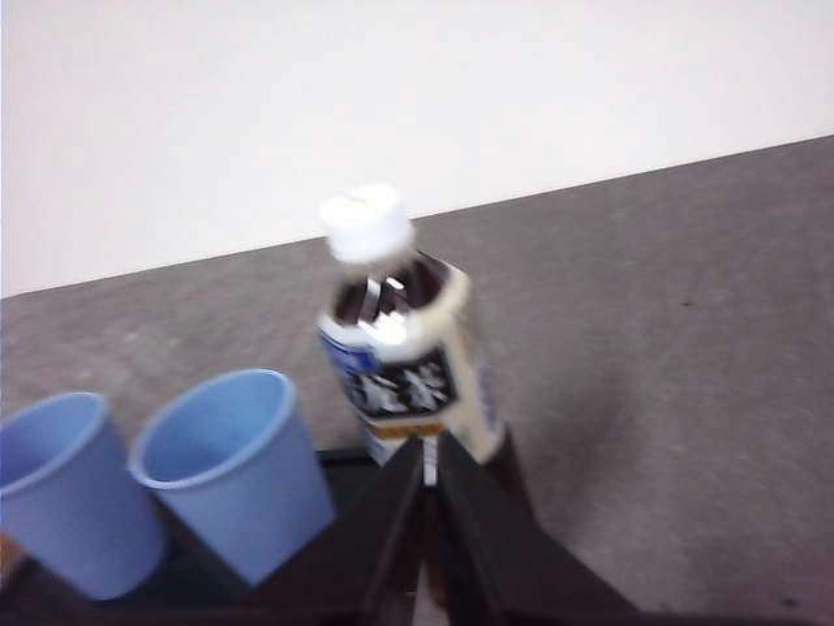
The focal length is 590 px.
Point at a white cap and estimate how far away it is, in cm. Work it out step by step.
Pixel: (369, 227)
Opposite edges: (328, 239), (402, 209)
Apparent size = sqrt((402 - 328)^2 + (239 - 209)^2) = 80 px
Physical size ≈ 2.9 cm
Depth = focal length * physical size / apparent size = 590 * 2.9 / 80 = 21.4 cm
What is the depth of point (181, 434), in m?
0.323
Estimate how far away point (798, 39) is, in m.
0.588
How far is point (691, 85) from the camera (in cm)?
62.8
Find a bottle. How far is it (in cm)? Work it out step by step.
Pixel: (400, 338)
Opposite edges: (338, 376), (480, 338)
Apparent size = sqrt((480 - 338)^2 + (376 - 338)^2) = 147 px
Physical size ≈ 5.8 cm
Depth = focal length * physical size / apparent size = 590 * 5.8 / 147 = 23.3 cm
